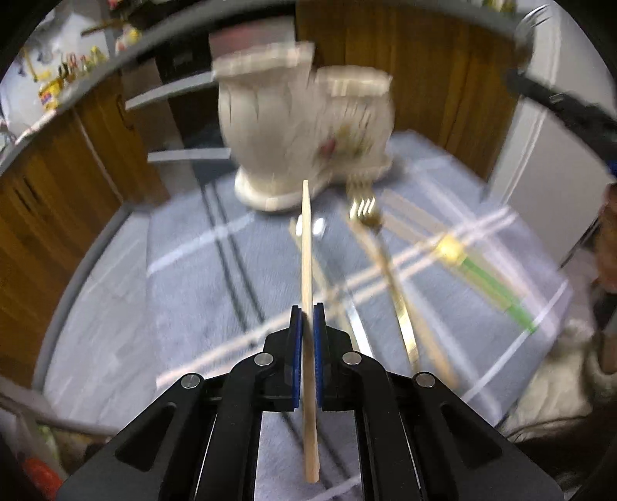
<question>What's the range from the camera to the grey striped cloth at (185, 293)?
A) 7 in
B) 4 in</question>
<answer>A</answer>
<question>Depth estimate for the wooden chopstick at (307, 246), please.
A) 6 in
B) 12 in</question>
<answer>A</answer>
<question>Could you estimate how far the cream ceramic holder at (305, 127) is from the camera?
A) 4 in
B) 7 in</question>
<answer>B</answer>
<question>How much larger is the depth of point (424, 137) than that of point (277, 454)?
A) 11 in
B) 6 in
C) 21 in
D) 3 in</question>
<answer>A</answer>
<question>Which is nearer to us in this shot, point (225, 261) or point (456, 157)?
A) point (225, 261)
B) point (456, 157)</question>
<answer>A</answer>
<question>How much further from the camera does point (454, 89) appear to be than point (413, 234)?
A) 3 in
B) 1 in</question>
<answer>A</answer>
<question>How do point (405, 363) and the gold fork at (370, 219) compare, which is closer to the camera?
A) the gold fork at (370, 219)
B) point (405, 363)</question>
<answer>B</answer>
